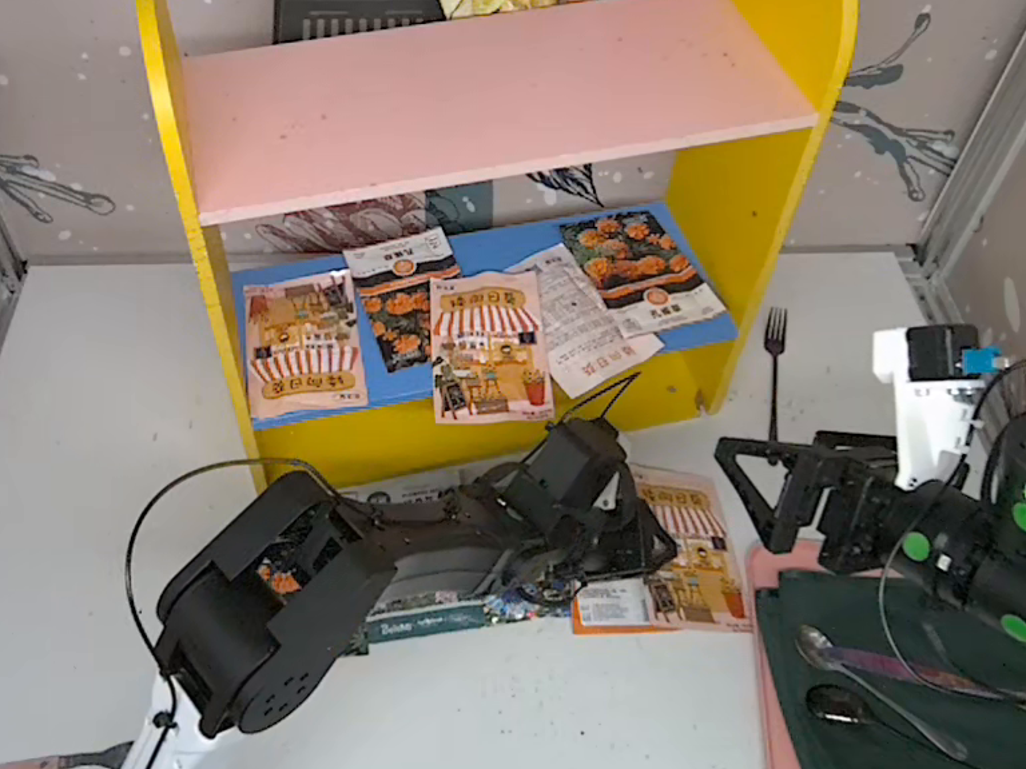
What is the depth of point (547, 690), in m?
0.885
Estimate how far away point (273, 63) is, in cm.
82.0
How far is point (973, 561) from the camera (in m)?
0.510
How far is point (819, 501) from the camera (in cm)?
54.9
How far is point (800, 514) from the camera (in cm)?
53.9
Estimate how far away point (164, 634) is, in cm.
57.6
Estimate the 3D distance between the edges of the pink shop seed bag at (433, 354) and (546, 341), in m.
0.112
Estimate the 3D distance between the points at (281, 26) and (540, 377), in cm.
42.4
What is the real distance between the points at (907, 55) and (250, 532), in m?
0.938
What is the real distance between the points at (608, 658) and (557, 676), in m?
0.052
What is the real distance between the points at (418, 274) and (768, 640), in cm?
48.9
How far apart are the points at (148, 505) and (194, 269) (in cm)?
24.5
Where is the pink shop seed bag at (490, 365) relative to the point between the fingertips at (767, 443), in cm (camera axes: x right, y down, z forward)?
-16.0, -4.3, 30.3
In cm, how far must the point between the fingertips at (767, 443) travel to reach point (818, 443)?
4.7
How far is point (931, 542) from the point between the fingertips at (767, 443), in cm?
13.3
